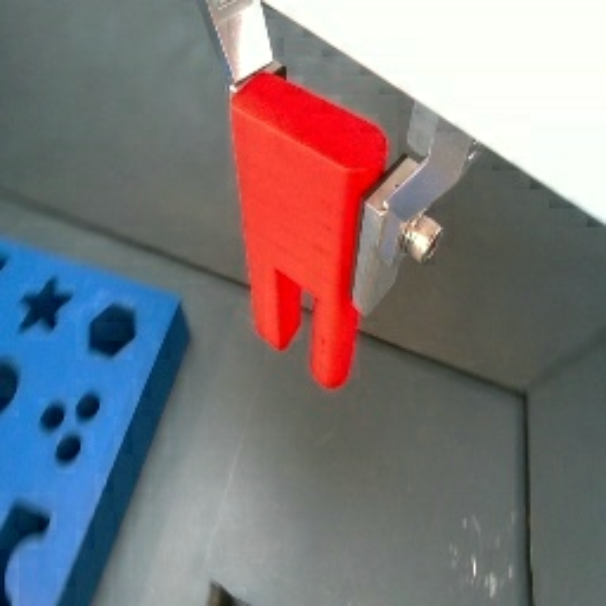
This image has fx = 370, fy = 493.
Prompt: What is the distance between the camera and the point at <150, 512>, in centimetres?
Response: About 30.7 cm

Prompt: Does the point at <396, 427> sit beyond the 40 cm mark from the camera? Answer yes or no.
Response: No

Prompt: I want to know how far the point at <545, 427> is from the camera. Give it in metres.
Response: About 0.330 m

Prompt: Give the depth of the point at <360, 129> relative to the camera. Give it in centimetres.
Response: About 11.7 cm

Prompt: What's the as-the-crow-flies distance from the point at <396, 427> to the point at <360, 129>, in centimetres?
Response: About 27.2 cm

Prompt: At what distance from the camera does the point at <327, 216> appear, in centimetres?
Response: About 12.2 cm

